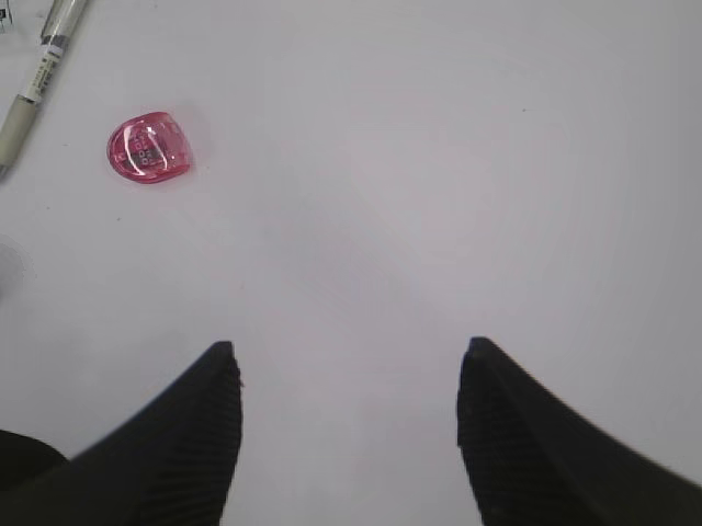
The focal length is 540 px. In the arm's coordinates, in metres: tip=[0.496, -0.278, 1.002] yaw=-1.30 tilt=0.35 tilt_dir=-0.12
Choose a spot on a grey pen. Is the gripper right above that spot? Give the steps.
Grey pen: at (23, 109)
Going straight down, the gripper lands at: (293, 246)
Gap right in the image: about -0.147 m
Gap up in the image: about 0.080 m
Image right, in the arm's axes = (cos(yaw), sin(yaw)) = (cos(-1.30), sin(-1.30)) = (0.267, -0.964)
Image up, in the arm's axes = (-sin(yaw), cos(yaw)) = (0.964, 0.267)
Move = gap right * image right + gap up * image up = -0.147 * (0.267, -0.964) + 0.080 * (0.964, 0.267) = (0.038, 0.163) m
Target = tip + move = (0.496, -0.278) + (0.038, 0.163) = (0.534, -0.115) m
Distance to move = sqrt(0.038^2 + 0.163^2) = 0.167 m
Lined up (within 0.02 m)? 0.167 >= 0.02, so no
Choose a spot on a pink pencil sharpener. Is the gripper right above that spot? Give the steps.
Pink pencil sharpener: at (147, 148)
Going straight down, the gripper lands at: (293, 246)
Gap right in the image: about -0.081 m
Gap up in the image: about 0.059 m
Image right, in the arm's axes = (cos(yaw), sin(yaw)) = (cos(-1.30), sin(-1.30)) = (0.267, -0.964)
Image up, in the arm's axes = (-sin(yaw), cos(yaw)) = (0.964, 0.267)
Move = gap right * image right + gap up * image up = -0.081 * (0.267, -0.964) + 0.059 * (0.964, 0.267) = (0.035, 0.094) m
Target = tip + move = (0.496, -0.278) + (0.035, 0.094) = (0.531, -0.184) m
Distance to move = sqrt(0.035^2 + 0.094^2) = 0.100 m
Lined up (within 0.02 m)? 0.100 >= 0.02, so no
